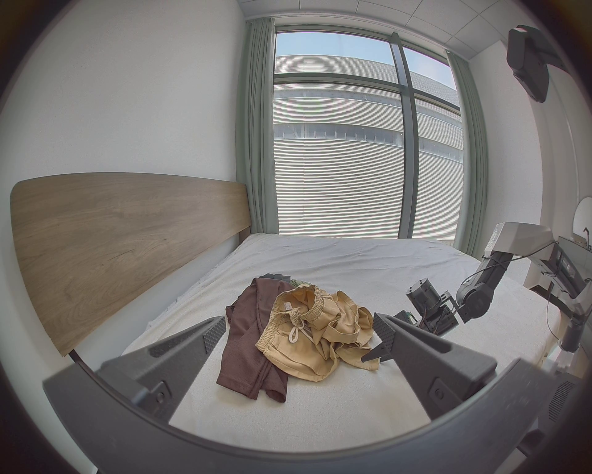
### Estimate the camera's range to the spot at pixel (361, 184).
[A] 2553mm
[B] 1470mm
[B] 1470mm

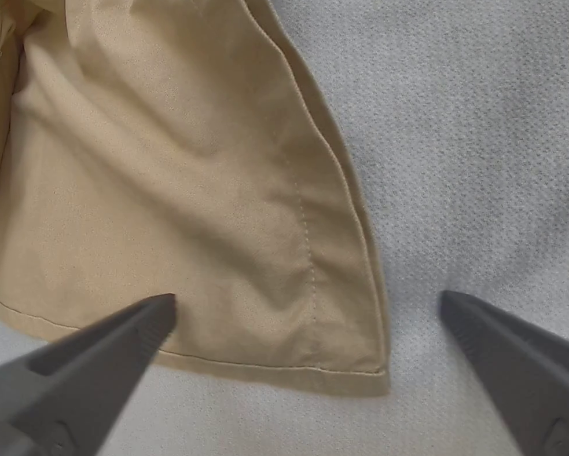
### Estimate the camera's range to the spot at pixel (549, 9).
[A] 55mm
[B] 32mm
[A] 55mm

